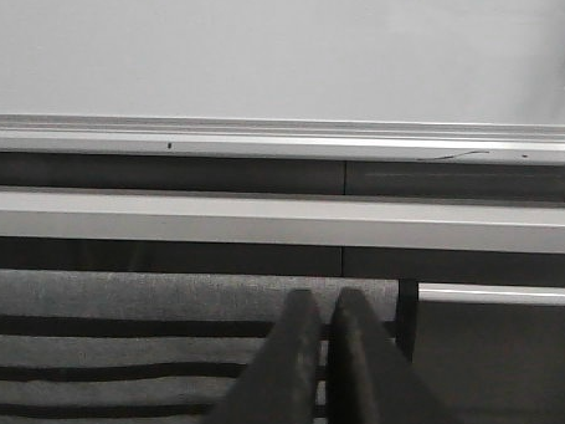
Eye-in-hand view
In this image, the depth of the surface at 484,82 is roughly 25 cm.
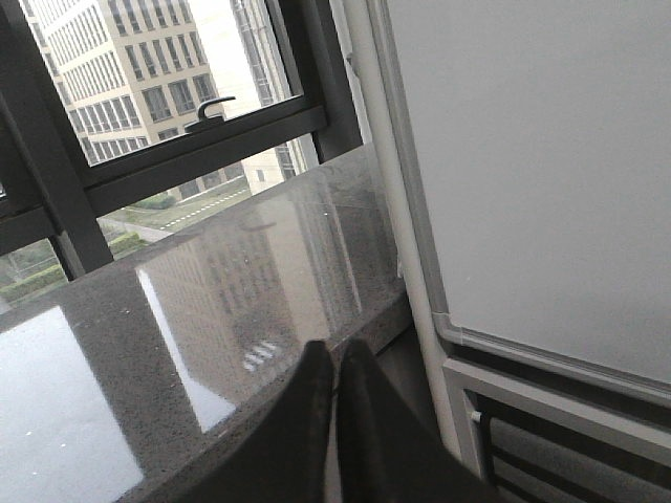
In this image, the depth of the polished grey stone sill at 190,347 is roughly 53 cm.
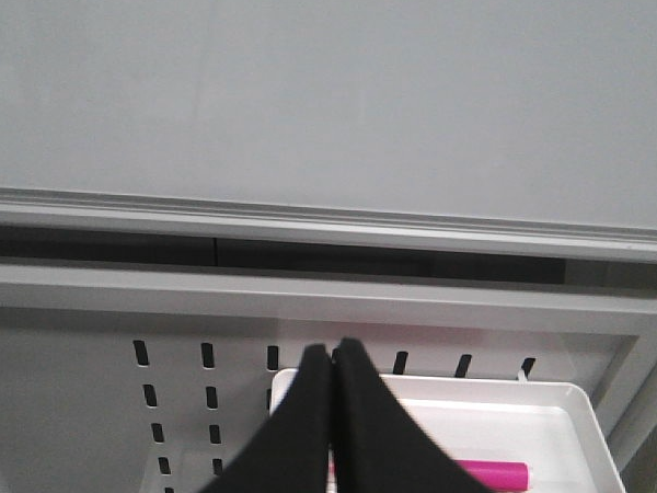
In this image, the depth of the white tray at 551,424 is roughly 35 cm.
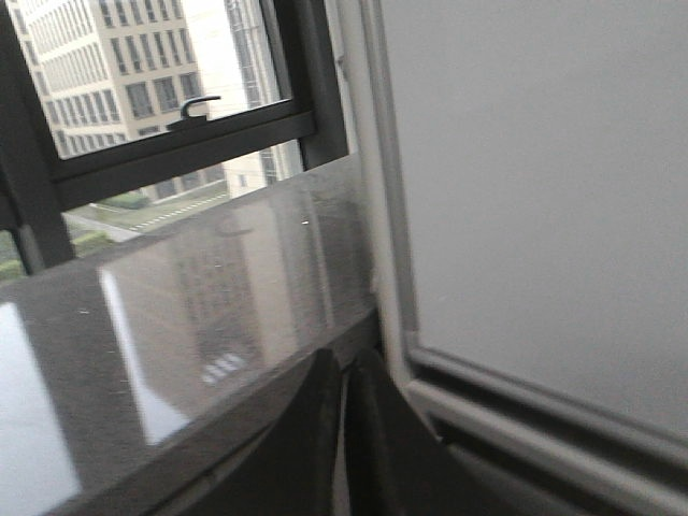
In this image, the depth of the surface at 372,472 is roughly 7 cm.
